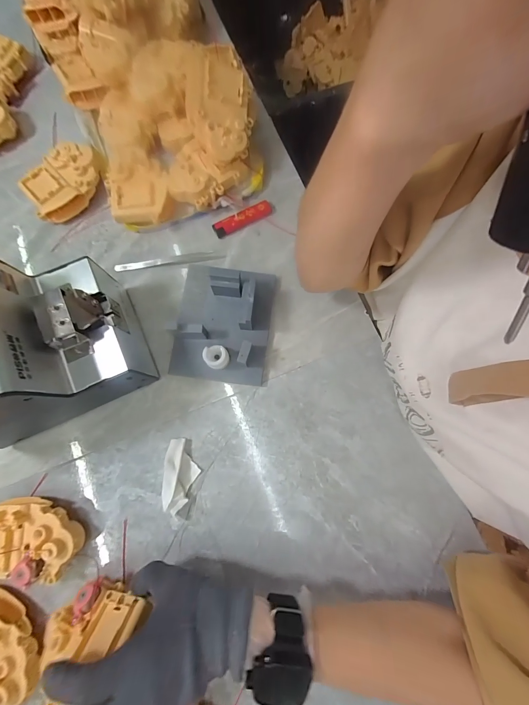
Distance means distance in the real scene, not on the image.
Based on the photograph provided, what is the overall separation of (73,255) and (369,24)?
888 millimetres

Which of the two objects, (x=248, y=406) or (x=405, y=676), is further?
(x=248, y=406)

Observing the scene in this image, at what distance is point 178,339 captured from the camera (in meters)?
0.339

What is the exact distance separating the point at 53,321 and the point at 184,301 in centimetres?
14.3

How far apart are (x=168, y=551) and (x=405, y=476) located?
0.265 meters

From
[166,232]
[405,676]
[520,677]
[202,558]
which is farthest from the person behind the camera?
[166,232]

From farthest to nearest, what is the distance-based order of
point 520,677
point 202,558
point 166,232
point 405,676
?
1. point 166,232
2. point 202,558
3. point 405,676
4. point 520,677

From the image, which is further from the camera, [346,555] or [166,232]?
[166,232]

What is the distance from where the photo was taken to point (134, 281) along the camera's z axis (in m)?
0.366

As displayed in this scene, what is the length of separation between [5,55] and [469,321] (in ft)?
2.154

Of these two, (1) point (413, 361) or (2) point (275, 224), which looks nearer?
(1) point (413, 361)

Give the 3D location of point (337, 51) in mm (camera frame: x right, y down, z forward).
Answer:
(184, -759, 729)

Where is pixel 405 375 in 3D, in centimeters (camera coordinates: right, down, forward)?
(12.7, 2.1, 26.1)

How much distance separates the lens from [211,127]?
32.7cm

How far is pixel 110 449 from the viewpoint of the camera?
327mm

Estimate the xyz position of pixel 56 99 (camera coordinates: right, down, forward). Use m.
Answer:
(-0.303, -0.368, 0.421)

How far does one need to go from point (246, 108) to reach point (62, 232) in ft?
0.905

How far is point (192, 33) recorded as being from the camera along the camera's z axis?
0.409 metres

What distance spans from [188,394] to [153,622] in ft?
0.645

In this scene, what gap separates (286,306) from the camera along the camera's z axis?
13.94 inches

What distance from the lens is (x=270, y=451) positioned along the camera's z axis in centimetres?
32.6

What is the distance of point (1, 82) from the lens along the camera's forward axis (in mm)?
393

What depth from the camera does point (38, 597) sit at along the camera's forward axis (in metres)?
0.303
